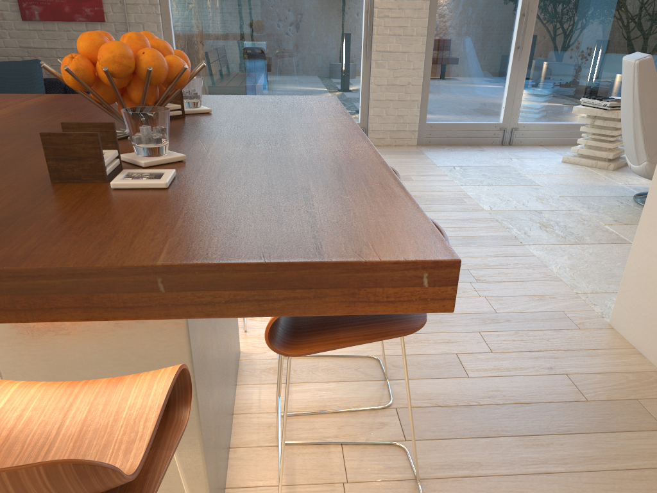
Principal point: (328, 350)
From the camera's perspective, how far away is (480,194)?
14.4ft

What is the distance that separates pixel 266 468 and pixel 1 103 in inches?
56.9

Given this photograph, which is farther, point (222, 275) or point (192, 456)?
point (192, 456)

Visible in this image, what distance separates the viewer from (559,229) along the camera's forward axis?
367 centimetres

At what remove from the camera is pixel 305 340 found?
1194 mm

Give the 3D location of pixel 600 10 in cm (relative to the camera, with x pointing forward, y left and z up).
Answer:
(560, -272, 341)

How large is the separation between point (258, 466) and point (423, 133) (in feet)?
17.2

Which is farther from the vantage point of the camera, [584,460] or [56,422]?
[584,460]

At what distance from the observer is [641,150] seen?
3.87m

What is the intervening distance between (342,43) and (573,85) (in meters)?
2.50

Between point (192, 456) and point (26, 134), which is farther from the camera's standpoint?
point (26, 134)

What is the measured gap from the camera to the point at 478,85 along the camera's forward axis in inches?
231

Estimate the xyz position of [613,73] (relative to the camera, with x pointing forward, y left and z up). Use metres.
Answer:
(5.92, -3.02, 2.93)

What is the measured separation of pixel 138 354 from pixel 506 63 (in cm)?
598

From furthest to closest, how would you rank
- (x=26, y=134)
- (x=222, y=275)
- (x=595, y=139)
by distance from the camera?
1. (x=595, y=139)
2. (x=26, y=134)
3. (x=222, y=275)

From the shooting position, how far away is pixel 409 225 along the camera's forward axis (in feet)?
2.60

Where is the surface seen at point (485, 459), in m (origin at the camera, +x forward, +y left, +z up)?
(1.74, -0.49, -0.34)

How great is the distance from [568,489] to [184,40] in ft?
18.2

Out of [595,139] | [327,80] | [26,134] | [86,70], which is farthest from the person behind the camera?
[327,80]

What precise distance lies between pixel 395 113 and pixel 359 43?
2.47 feet

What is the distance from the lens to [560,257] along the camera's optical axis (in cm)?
323

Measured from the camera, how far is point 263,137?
4.46 ft

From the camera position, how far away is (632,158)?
406 centimetres
